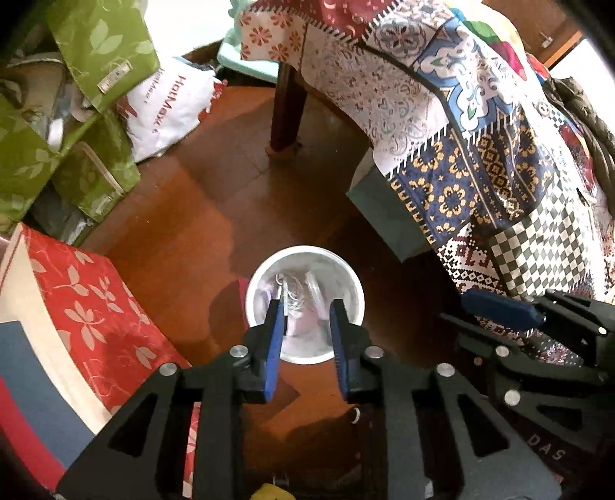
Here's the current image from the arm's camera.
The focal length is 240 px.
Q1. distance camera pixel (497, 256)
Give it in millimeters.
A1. From the viewpoint of this photo, pixel (497, 256) is 234 mm away.

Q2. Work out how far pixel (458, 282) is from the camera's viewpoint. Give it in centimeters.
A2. From where the picture was taken, pixel (458, 282) is about 28.1 cm away.

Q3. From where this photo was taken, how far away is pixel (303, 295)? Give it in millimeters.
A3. The depth of pixel (303, 295) is 505 mm.

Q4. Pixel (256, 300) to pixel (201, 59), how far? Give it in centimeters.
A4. As the crow flies, pixel (256, 300) to pixel (201, 59) is 90.6 cm.

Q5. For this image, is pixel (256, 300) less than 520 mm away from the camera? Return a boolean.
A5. true

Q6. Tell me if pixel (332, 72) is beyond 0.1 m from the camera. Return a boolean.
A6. true

